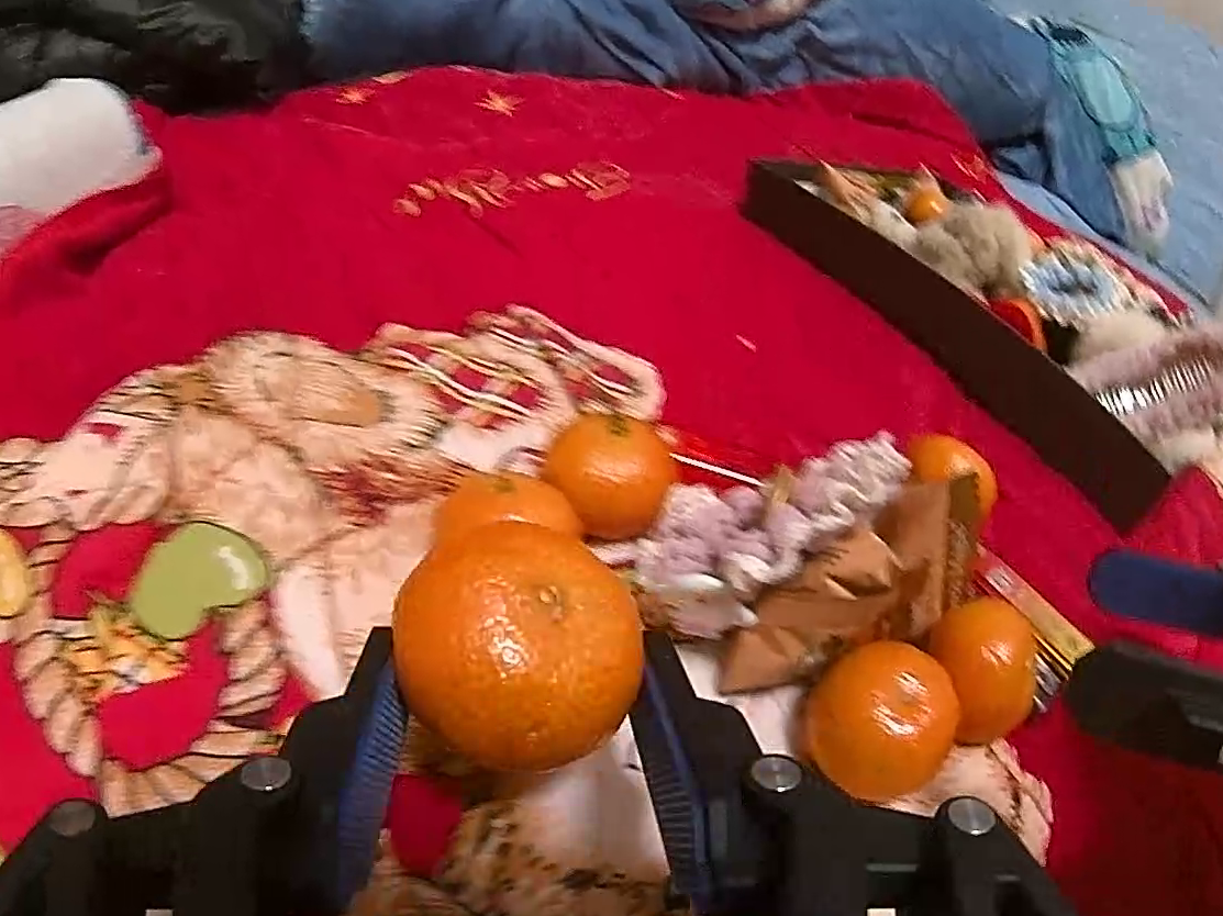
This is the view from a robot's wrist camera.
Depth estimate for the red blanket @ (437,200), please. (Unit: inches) Roughly 14.5 in
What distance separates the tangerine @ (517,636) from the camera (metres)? Roughly 0.098 m
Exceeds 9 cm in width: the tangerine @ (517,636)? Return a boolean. False
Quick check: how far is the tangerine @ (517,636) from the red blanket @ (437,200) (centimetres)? Roughly 32.8 cm
